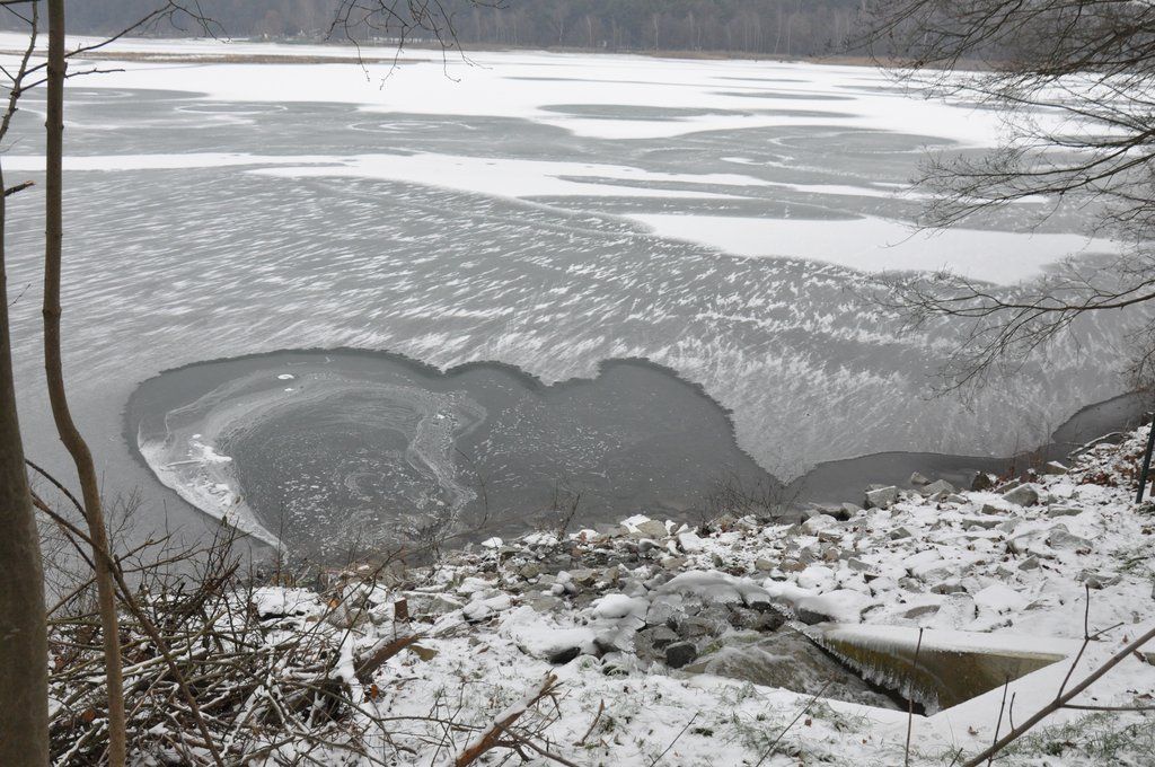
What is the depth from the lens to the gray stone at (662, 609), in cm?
478.1
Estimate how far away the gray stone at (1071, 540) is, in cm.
540.2
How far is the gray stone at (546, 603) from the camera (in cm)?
515.2
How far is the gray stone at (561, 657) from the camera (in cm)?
415.6
